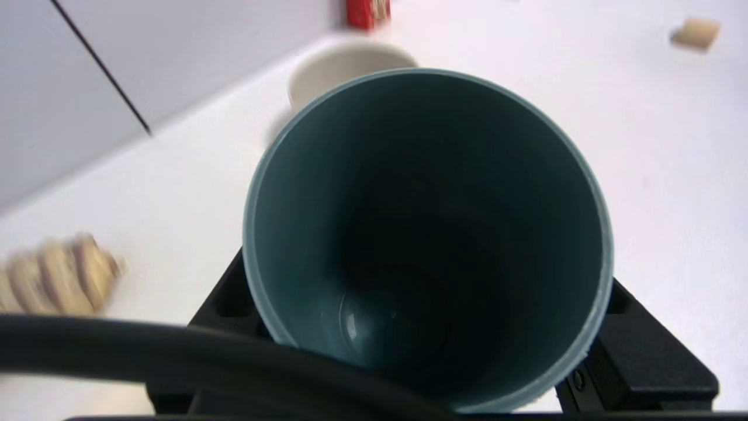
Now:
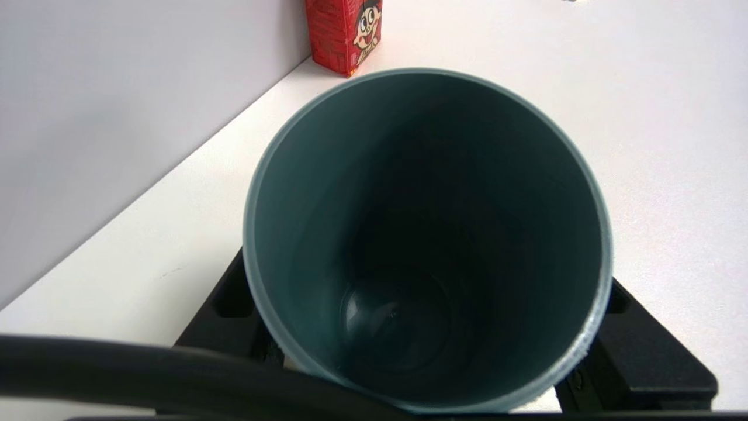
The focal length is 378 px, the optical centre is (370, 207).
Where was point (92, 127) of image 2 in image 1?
[230, 29]
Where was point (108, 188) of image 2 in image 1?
[229, 69]
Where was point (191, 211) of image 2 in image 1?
[270, 88]
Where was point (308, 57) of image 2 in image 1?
[347, 24]
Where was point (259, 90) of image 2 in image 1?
[315, 37]
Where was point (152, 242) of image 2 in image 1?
[247, 100]
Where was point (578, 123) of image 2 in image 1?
[507, 51]
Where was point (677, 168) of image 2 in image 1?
[567, 72]
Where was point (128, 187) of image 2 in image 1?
[238, 74]
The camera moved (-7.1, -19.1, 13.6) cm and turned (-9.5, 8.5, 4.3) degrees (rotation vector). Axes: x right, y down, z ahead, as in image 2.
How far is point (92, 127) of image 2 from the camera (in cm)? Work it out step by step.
In image 1: (230, 29)
Lens distortion: small
Without the rotation = (230, 29) rotated by (9.5, -8.5, -4.3) degrees = (124, -57)
Shift in y = -57 - 127 = -184 px
Pixels from centre = -57 - 207 = -264 px
Depth = (focal length · move down - pixels from centre · move ahead) / shift = (378 · (-19.1) - (-264) · 13.6) / (-184) = (-7219.8 - (-3590.4)) / (-184) = -3629.4 / (-184) = 19.7 cm
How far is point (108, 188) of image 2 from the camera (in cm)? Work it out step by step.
In image 1: (229, 69)
Lens distortion: small
Without the rotation = (229, 69) rotated by (9.5, -8.5, -4.3) degrees = (131, -6)
Shift in y = -6 - 188 = -194 px
Pixels from centre = -6 - 207 = -213 px
Depth = (focal length · move down - pixels from centre · move ahead) / shift = (378 · (-19.1) - (-213) · 13.6) / (-194) = (-7219.8 - (-2896.8)) / (-194) = -4323 / (-194) = 22.3 cm
